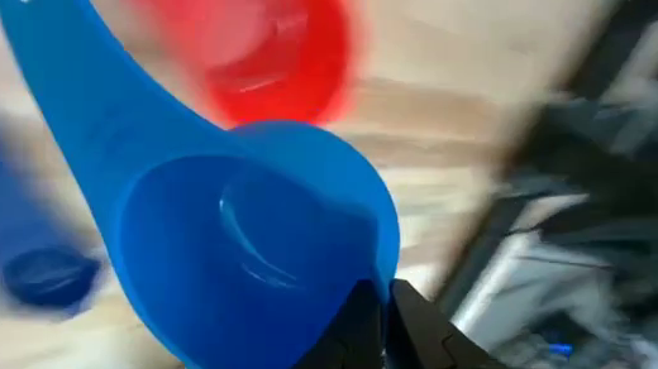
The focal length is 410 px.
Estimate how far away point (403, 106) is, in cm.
32.0
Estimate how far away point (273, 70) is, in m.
0.238
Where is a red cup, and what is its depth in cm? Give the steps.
Pixel: (263, 49)
Edge pixels: (179, 61), (351, 61)
Apparent size = 351 - 179 = 172 px
Physical size ~ 9.3 cm
Depth = focal length * physical size / apparent size = 410 * 9.3 / 172 = 22.2 cm
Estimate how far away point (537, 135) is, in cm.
45.2
